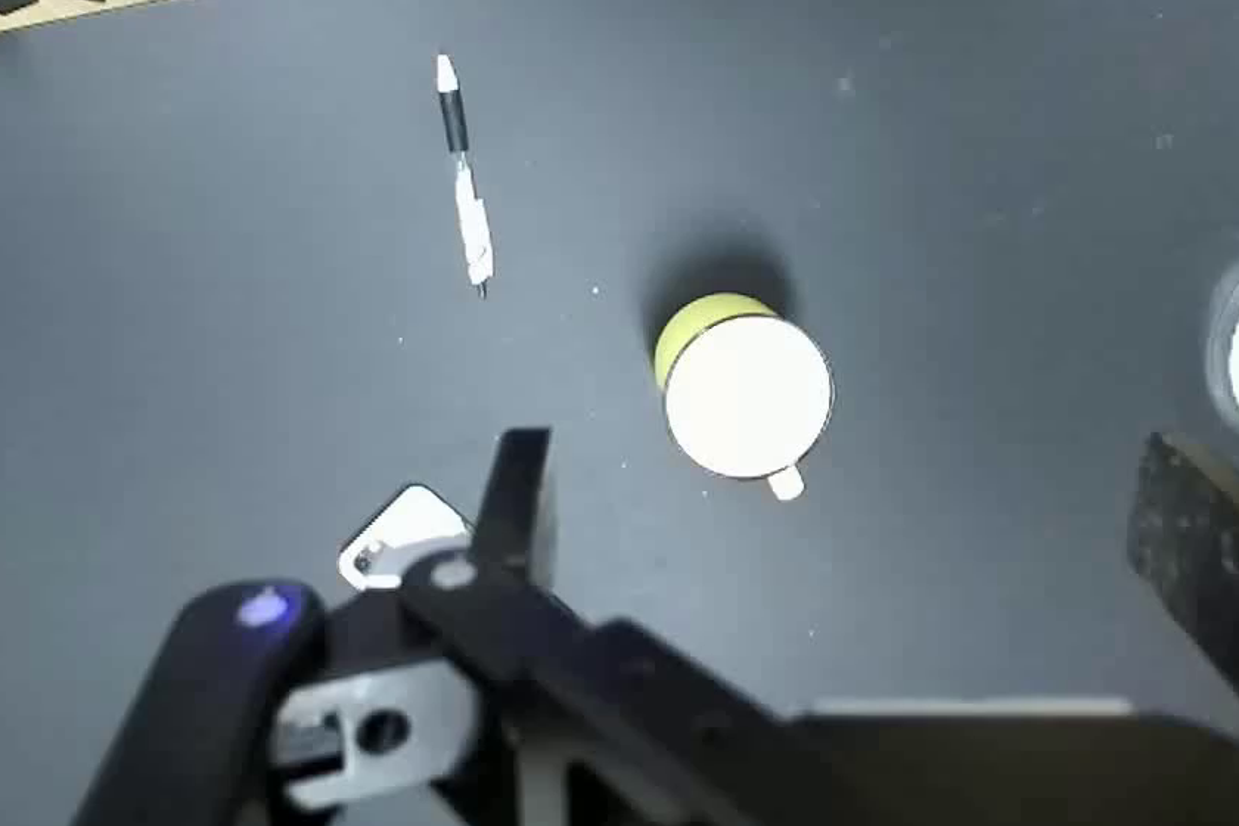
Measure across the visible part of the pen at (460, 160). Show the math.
Actual span ≈ 14.2 cm
Edge pixels: (441, 53), (486, 295)
Span in pixels = √((486 - 441)² + (295 - 53)²) = 246 px
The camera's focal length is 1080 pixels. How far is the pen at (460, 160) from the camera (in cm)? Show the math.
Depth = focal length · actual span / span in pixels = 1080 · 14.2 / 246 = 62.3 cm
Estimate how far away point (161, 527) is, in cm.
66.4
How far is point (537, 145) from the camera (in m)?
0.632
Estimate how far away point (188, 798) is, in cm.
8.3
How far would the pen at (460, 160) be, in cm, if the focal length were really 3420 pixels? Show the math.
Depth = focal length · actual span / span in pixels = 3420 · 14.2 / 246 = 197.4 cm
